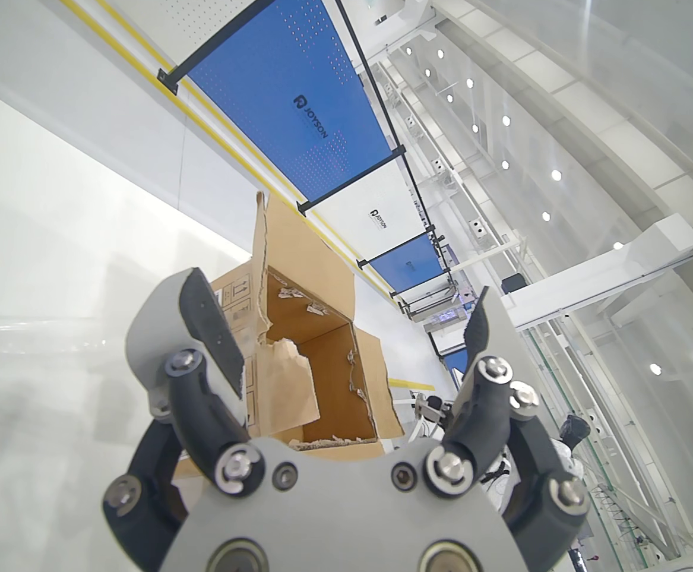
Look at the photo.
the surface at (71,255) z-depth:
32.7cm.
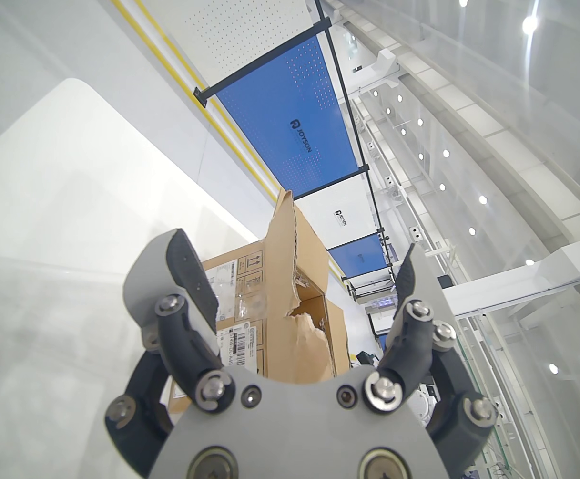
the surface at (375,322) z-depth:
681.9cm.
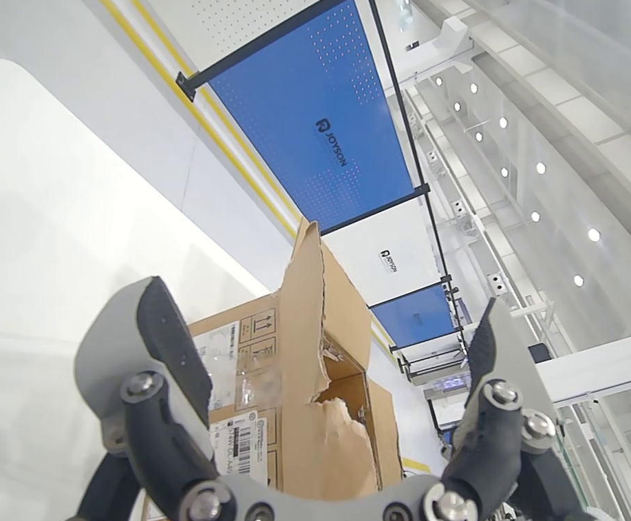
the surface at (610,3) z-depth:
572.4cm.
